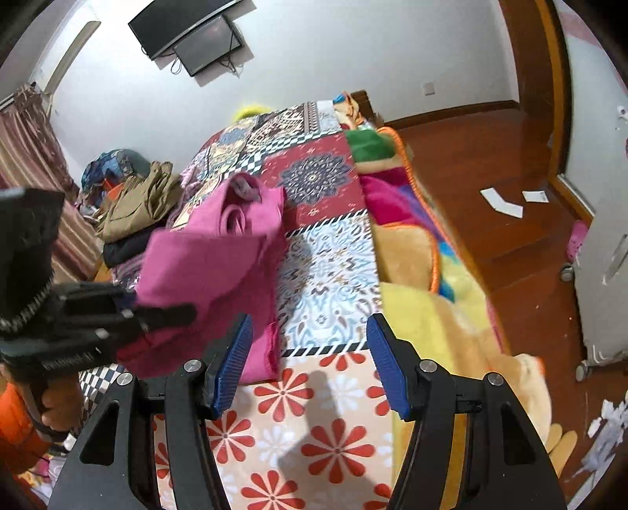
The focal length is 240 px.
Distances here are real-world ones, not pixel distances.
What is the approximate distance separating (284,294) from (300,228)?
0.110 meters

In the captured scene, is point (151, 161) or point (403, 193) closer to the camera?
point (403, 193)

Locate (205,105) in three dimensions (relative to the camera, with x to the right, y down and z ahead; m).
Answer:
(-0.695, -1.065, 1.315)

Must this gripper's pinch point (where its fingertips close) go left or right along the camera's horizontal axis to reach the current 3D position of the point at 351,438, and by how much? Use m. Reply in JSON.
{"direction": "right", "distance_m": 0.025}

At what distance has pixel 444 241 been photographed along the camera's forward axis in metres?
0.327

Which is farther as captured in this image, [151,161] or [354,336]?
[151,161]

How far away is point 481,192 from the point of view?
0.863m

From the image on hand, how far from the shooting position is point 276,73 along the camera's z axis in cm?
120.6

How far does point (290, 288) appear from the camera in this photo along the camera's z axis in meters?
0.223

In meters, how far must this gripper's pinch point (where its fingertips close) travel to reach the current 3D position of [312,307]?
0.072

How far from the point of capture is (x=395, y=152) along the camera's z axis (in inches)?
14.05

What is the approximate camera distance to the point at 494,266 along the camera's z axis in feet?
2.157

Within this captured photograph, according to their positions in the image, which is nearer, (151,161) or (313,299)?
(313,299)

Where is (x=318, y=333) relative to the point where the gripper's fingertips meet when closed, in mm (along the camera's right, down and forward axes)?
(8, 21, 56)

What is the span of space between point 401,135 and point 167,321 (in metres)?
1.718

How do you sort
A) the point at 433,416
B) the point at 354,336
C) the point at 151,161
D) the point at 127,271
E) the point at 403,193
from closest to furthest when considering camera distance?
the point at 433,416
the point at 354,336
the point at 403,193
the point at 127,271
the point at 151,161

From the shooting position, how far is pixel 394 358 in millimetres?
78

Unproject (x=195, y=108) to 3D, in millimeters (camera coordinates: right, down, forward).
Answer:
(-774, -1059, 1315)

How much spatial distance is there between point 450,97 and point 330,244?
1.870 metres

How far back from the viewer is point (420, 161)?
1164 millimetres

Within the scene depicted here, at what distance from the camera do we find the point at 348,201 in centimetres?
29.9

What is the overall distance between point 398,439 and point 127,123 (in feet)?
7.228

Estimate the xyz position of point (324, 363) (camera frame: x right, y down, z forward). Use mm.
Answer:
(13, 73, 162)

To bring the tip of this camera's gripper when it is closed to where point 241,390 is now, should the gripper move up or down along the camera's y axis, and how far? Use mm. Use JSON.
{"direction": "down", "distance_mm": 58}

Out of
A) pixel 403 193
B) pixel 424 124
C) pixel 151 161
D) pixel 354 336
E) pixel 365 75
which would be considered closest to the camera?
pixel 354 336

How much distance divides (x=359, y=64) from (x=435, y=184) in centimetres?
94.7

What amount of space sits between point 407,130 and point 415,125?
0.349 feet
